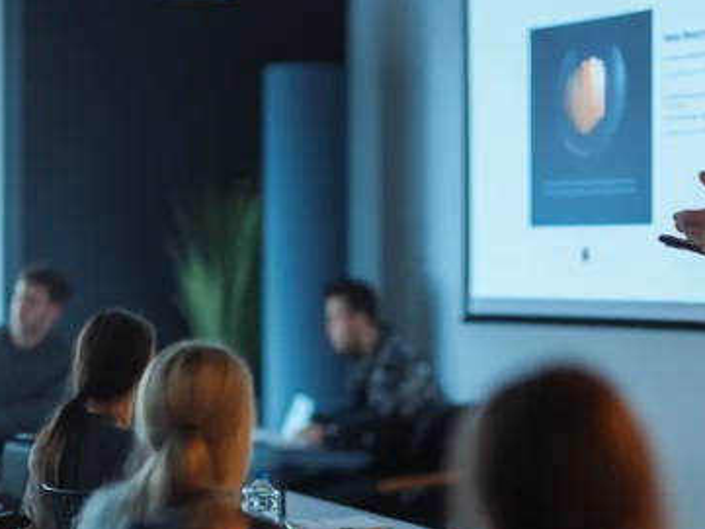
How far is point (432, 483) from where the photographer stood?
6.99m

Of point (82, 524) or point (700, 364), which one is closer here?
point (82, 524)

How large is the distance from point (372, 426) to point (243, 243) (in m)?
1.52

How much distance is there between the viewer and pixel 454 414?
7.20 m

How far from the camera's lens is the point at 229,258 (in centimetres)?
864

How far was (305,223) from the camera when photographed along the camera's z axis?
837 cm

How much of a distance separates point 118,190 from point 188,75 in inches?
25.1

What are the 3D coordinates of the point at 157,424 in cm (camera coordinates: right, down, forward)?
(-34, 28, 326)

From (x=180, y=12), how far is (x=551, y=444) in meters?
7.06

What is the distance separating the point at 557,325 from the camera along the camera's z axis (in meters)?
7.21

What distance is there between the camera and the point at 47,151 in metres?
8.43

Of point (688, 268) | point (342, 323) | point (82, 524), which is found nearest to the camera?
point (82, 524)

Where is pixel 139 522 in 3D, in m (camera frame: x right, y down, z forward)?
(-0.32, 0.39, 2.85)

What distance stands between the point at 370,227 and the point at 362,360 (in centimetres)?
123

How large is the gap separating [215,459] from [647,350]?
12.3ft

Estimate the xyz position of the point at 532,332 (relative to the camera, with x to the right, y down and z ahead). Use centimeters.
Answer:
(71, 27, 742)

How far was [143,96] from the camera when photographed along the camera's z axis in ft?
28.3

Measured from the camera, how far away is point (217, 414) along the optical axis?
3.24 m

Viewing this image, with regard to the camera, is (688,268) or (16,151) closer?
(688,268)

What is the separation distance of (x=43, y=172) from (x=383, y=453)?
84.6 inches

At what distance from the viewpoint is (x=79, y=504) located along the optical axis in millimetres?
4477

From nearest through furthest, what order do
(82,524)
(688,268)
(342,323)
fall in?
(82,524), (688,268), (342,323)

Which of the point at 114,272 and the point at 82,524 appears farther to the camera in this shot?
the point at 114,272
